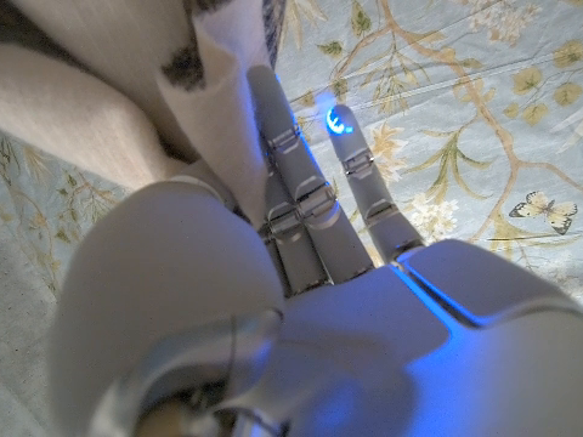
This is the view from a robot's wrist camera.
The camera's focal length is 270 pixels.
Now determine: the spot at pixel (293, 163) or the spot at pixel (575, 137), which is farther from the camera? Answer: spot at pixel (575, 137)
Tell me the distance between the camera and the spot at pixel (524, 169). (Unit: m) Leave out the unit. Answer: 0.411
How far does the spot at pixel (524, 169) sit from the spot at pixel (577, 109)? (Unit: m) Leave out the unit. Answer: 0.087
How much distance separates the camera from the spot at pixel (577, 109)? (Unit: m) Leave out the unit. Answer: 0.375
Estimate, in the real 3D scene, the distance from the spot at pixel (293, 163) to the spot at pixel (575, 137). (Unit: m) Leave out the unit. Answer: 0.491
